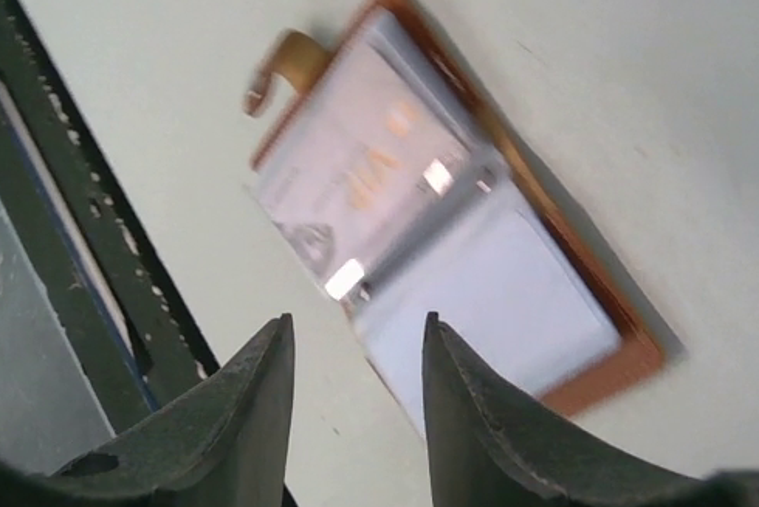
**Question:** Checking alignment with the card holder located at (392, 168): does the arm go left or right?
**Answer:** right

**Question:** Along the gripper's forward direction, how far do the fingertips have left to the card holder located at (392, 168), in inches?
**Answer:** 3.5

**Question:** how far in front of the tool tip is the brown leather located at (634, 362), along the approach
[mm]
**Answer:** 20

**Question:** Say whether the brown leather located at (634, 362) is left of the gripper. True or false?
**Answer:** False

